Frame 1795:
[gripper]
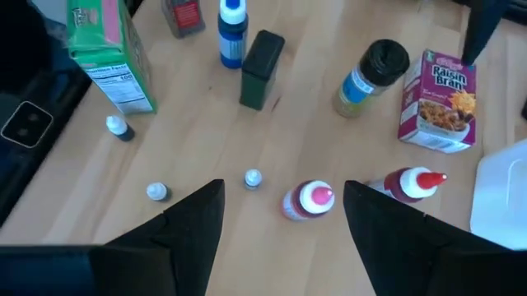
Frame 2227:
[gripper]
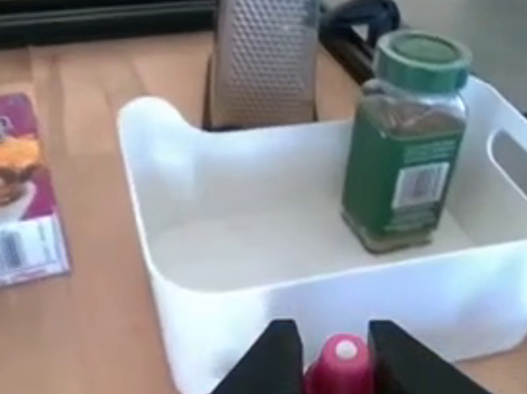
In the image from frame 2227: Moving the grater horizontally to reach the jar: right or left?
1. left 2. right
2. right
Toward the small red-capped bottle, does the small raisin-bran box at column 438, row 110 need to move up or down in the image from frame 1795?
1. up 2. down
2. down
